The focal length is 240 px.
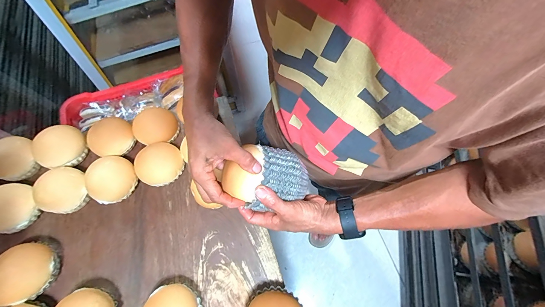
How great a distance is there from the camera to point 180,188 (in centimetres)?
52.2

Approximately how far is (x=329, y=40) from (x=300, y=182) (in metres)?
0.208

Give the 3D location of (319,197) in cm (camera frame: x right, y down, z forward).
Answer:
(7.7, 7.1, 39.3)

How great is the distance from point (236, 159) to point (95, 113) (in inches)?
30.87

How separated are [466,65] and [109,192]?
559 mm

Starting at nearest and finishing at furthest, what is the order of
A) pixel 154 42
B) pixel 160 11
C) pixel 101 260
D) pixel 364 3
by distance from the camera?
1. pixel 364 3
2. pixel 101 260
3. pixel 154 42
4. pixel 160 11

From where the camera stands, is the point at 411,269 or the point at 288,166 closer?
the point at 288,166

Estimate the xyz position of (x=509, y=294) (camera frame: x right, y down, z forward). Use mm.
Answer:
(548, 325, 560)

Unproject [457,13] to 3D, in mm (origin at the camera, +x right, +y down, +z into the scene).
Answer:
(115, -86, 150)

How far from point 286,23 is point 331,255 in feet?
3.633

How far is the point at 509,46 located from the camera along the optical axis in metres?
0.147

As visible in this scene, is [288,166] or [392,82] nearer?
[392,82]

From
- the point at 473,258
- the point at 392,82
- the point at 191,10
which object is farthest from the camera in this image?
the point at 473,258

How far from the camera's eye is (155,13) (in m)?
0.984

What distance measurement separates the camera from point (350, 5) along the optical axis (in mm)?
189

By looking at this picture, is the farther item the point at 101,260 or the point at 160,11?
the point at 160,11

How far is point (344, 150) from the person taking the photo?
324 mm

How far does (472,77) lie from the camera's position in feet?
0.554

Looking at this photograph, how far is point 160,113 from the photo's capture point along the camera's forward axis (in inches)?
20.79

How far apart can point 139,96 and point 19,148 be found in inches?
15.89

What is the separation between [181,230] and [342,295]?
2.884 ft

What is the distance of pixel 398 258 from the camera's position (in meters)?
1.084

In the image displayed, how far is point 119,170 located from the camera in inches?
18.87
